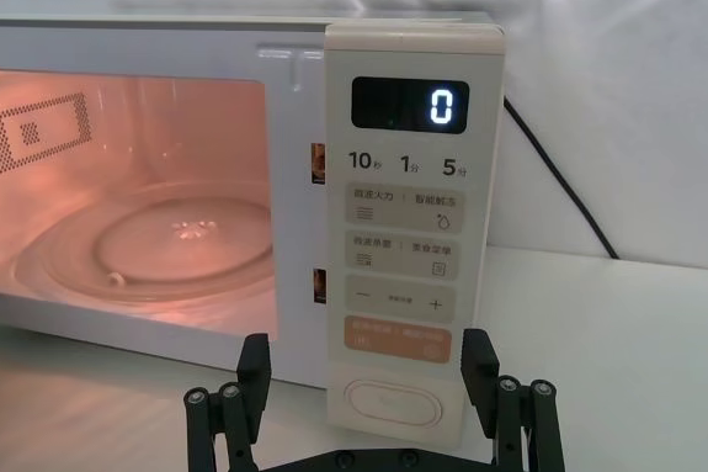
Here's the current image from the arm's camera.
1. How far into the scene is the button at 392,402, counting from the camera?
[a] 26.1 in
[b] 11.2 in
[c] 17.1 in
[b] 11.2 in
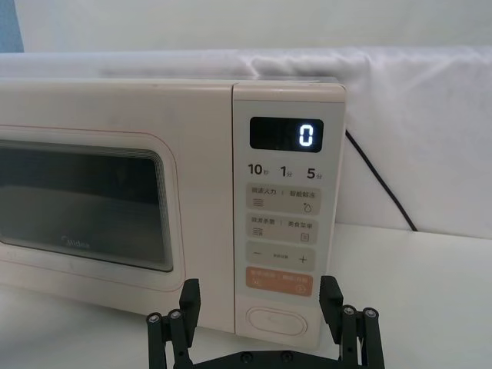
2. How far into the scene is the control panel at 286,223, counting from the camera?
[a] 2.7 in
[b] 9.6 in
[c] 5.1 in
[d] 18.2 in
[b] 9.6 in
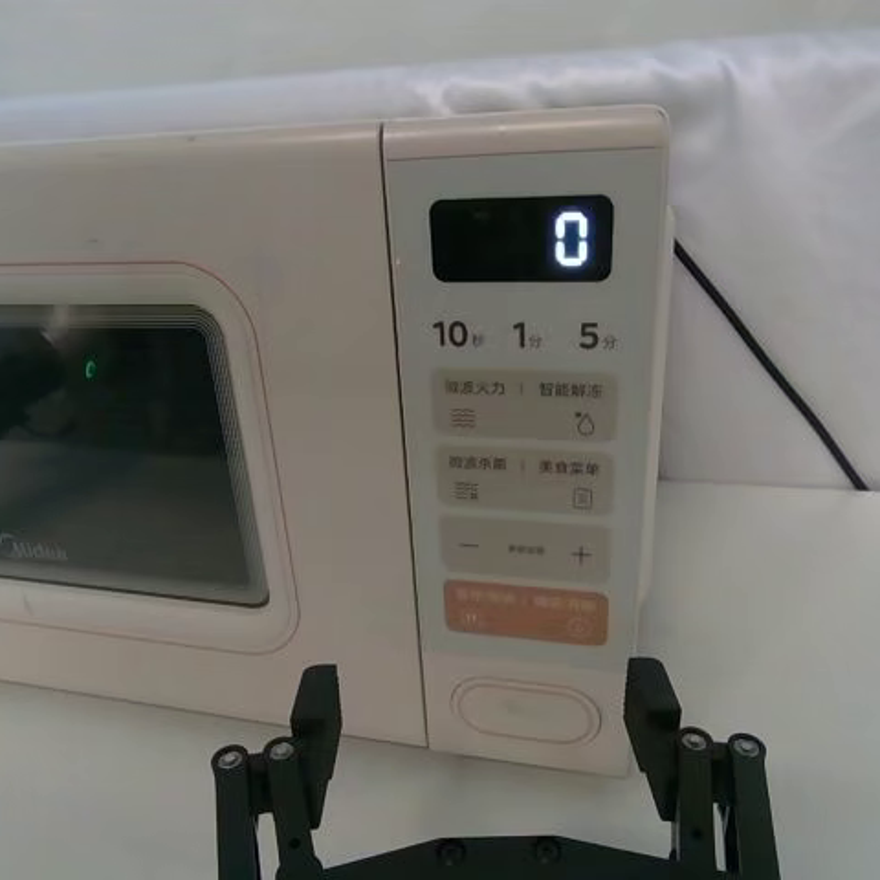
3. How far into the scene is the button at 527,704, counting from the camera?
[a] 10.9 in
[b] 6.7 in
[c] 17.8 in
[a] 10.9 in
